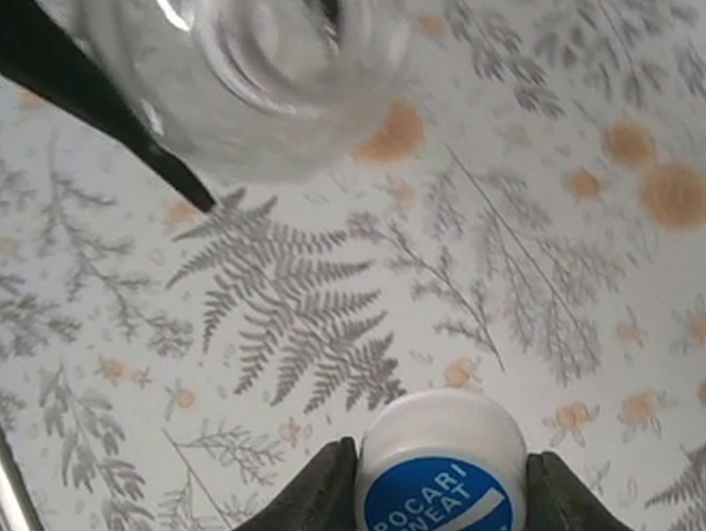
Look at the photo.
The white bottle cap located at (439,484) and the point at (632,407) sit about 32 cm from each other.
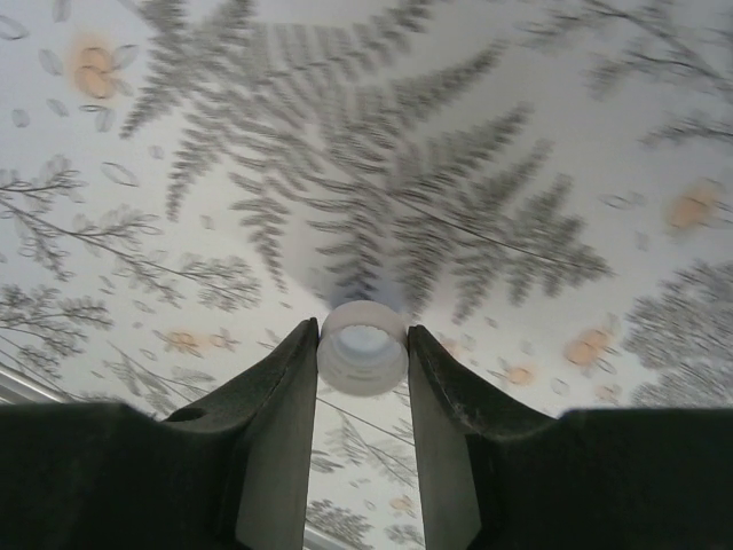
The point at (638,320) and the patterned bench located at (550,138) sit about 8 cm from each other.
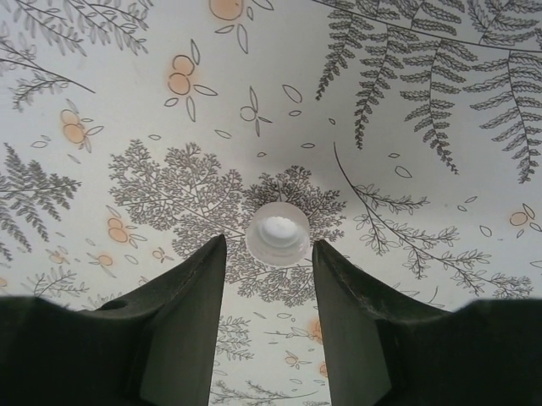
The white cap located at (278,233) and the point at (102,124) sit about 10 cm from each other.
